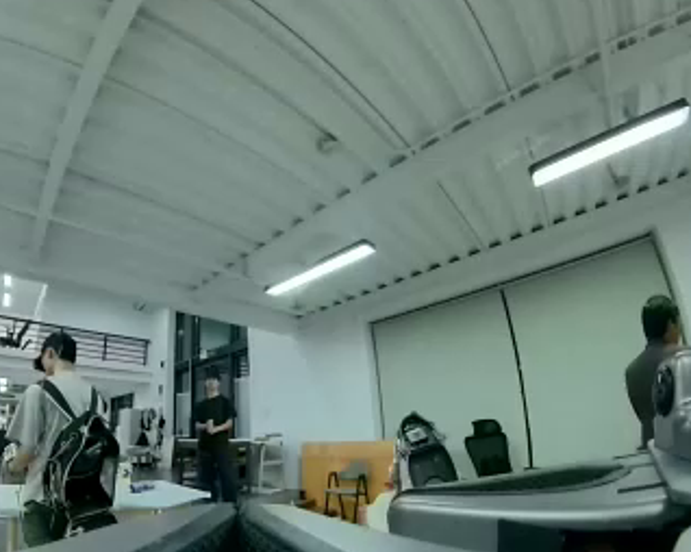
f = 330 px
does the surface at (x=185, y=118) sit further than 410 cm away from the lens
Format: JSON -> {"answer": false}
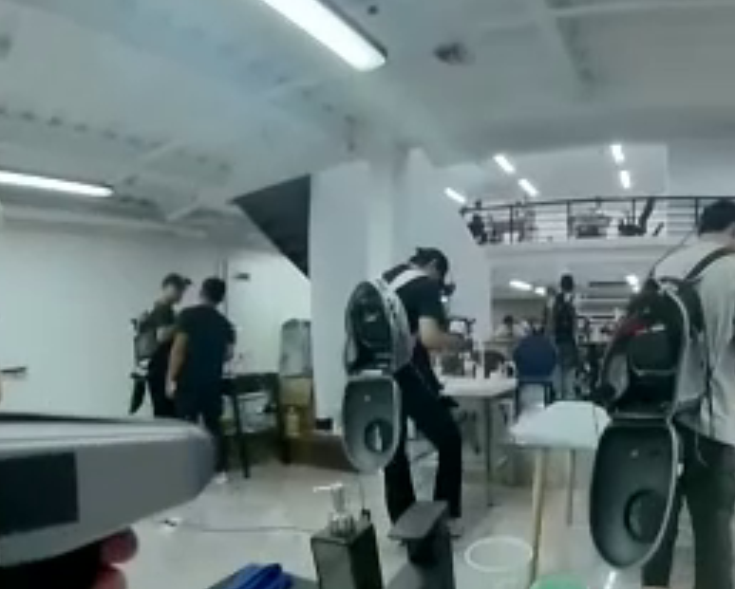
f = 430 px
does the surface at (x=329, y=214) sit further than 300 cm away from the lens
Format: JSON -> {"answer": true}
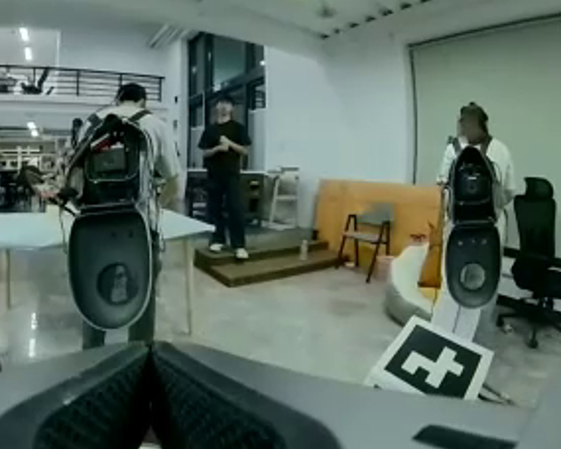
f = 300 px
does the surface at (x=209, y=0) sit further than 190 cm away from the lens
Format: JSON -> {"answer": true}
